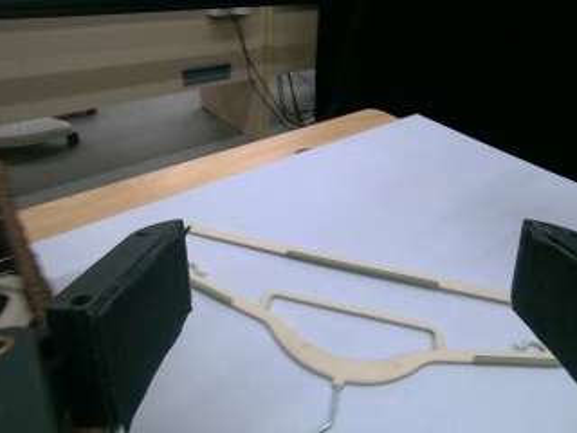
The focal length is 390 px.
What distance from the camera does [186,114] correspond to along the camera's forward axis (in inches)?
82.94

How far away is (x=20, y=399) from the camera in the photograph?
1.98 inches

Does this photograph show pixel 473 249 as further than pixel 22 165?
No

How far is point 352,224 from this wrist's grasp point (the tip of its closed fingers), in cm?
33.0

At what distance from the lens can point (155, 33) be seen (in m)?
1.368

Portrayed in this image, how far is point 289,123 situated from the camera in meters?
1.982

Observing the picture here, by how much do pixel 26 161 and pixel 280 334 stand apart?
5.692 ft

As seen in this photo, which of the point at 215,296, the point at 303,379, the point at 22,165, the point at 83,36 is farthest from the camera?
the point at 22,165

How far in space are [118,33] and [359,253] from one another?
126.8cm

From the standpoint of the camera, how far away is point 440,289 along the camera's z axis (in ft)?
1.186

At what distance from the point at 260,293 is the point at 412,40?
1.170m

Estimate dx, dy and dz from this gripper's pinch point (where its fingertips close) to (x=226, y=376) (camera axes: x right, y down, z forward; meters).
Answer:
(-0.061, 0.108, 0.173)

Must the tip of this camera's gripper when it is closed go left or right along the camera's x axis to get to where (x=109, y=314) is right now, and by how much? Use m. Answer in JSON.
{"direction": "left", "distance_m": 0.045}

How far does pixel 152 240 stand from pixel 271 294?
0.887ft

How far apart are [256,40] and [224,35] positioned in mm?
143

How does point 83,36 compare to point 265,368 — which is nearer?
point 265,368

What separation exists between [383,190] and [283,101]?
5.114 ft

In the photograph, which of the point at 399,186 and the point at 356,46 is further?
the point at 356,46

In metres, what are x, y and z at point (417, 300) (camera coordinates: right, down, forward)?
(0.118, 0.077, 0.351)

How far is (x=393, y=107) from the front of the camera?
140.6cm

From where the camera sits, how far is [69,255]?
37.9cm

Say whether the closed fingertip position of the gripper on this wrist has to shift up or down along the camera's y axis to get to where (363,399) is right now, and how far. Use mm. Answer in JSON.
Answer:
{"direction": "down", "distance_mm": 123}

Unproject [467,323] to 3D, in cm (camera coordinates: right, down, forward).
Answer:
(15.7, 9.4, 33.2)

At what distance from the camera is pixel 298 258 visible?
0.387 m

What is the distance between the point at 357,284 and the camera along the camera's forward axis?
0.364 metres

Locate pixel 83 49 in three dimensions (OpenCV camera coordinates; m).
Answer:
(-0.646, -0.529, 1.270)

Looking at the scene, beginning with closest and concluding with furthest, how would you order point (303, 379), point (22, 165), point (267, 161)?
point (303, 379) < point (267, 161) < point (22, 165)
